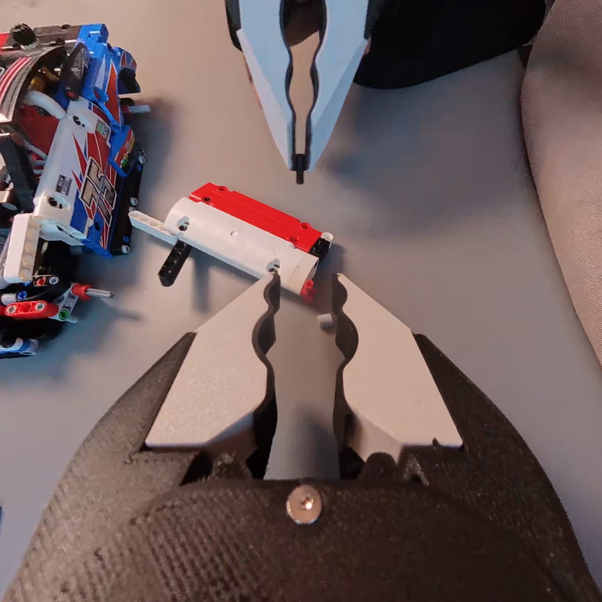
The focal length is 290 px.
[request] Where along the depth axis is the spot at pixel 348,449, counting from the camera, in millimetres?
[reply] 149 mm
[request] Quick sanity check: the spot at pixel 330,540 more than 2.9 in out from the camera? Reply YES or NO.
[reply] NO
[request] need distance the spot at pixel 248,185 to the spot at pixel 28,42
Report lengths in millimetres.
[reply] 178 mm
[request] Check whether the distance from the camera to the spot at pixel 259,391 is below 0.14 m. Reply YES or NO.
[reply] YES
